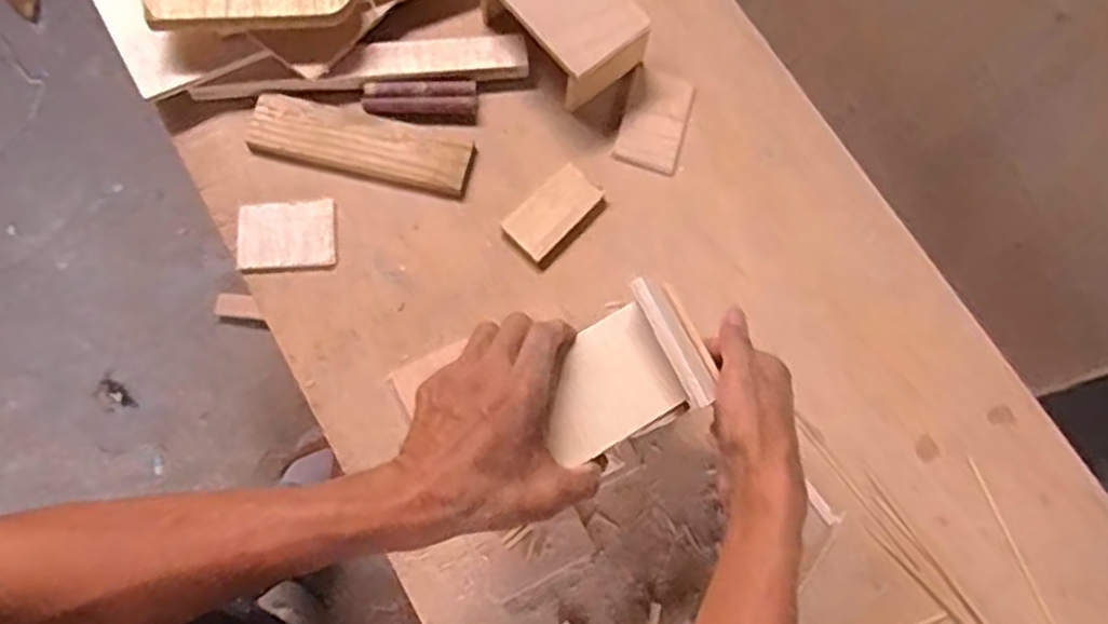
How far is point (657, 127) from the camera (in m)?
0.711
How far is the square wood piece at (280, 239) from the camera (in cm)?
66.2
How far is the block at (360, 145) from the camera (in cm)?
68.6
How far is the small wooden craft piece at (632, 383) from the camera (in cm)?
47.9
